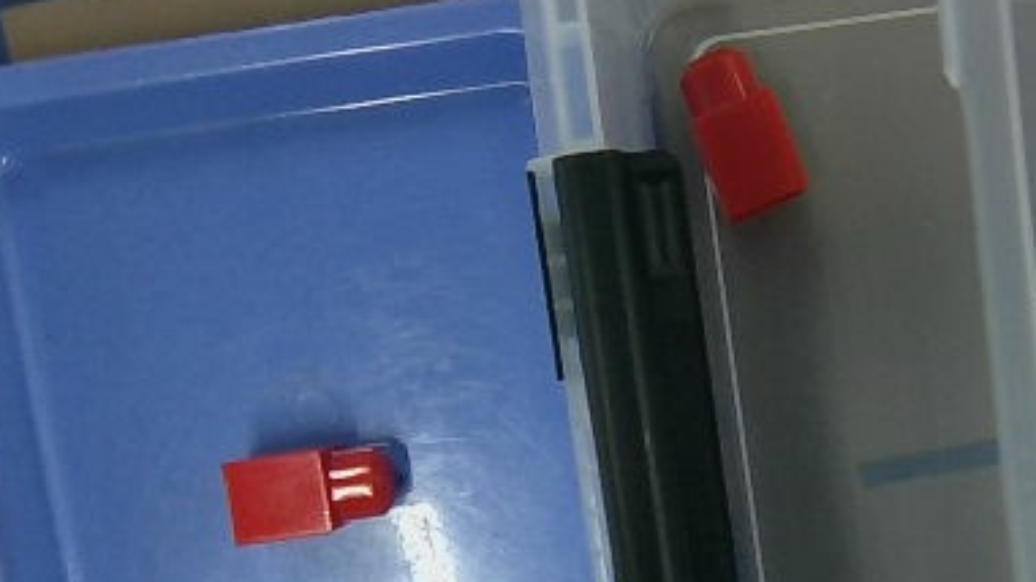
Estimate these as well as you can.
Operator: To pick up the small red plastic block at <746, 145>, how wide is it across, in inches? Reply in plain English.
Robot: Approximately 1.2 inches.
Operator: How far apart, point to point, are the small red plastic block at <746, 145> and the black plastic latch bar at <618, 199>, in inches? Reply in plain English.
Robot: My estimate is 5.6 inches.
Operator: Before I go further, how long is the small red plastic block at <746, 145>, in inches? Reply in plain English.
Robot: I'd put the small red plastic block at <746, 145> at 2.3 inches.
Operator: Say which is nearer to the lens: the shallow blue plastic tray or the black plastic latch bar at <618, 199>. Reply in plain English.
Robot: Going with the black plastic latch bar.
